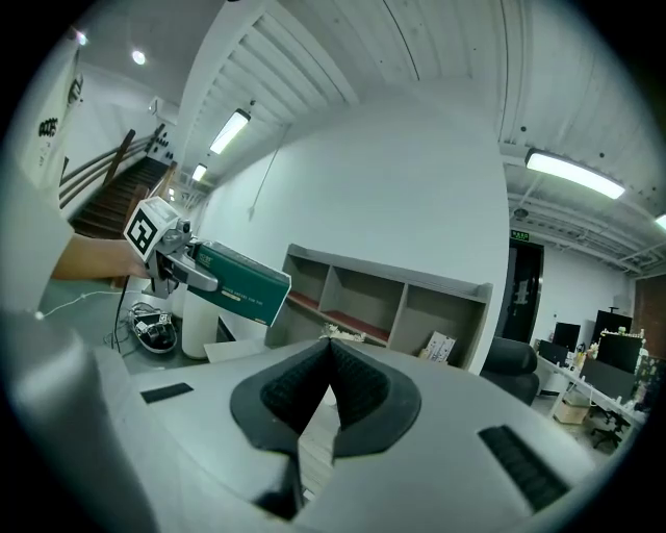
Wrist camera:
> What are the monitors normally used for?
Displaying a computer's output.
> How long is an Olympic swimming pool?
50 metres.
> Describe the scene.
A wide fisheye view shows an indoor workspace with white walls, a ribbed white ceiling and bright lights. On the left, a hand-held gripper with a square black-and-white marker holds a green box, with a staircase behind it. A grey shelf unit stands in the middle, and desks with monitors are on the right.
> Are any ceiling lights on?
Yes, several are lit.
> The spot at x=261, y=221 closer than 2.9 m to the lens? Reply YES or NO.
YES.
